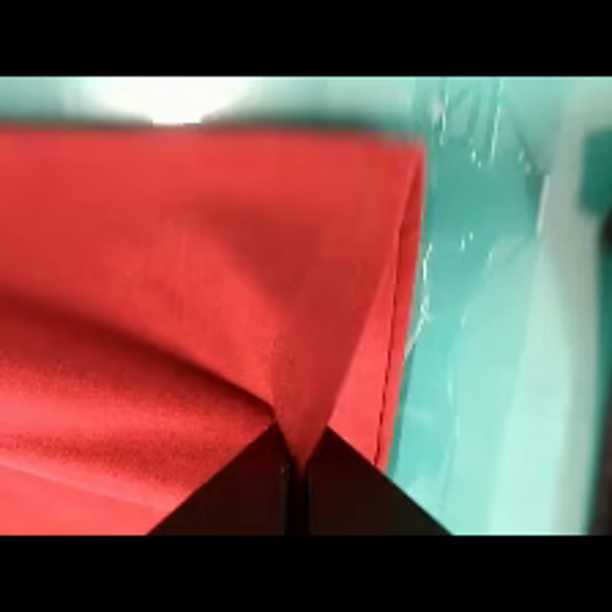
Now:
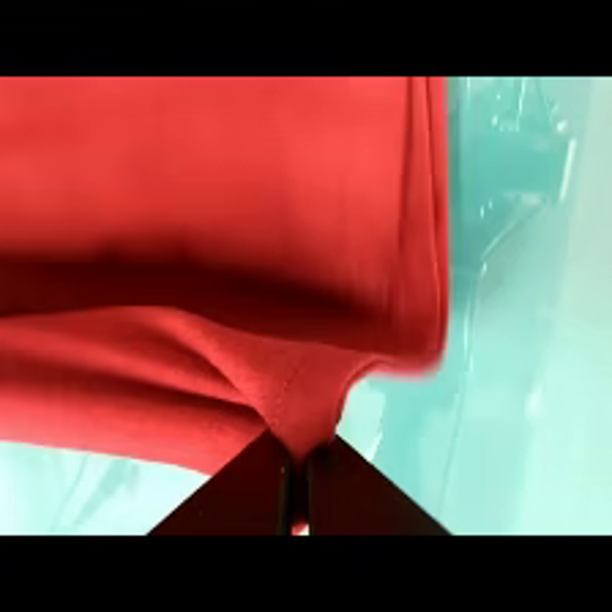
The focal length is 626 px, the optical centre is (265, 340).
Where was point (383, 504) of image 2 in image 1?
on the gripper
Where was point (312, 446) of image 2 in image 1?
on the gripper
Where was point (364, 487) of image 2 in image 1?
on the gripper
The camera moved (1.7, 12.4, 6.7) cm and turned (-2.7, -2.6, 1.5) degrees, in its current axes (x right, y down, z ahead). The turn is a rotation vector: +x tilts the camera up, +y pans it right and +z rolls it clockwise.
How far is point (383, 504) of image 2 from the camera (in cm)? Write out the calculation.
Same point in image 1: it moves with the camera, so can't triangulate
Estimated depth ≈ 11.3 cm
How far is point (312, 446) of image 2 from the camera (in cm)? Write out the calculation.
Same point in image 1: it moves with the camera, so can't triangulate
Estimated depth ≈ 14.2 cm
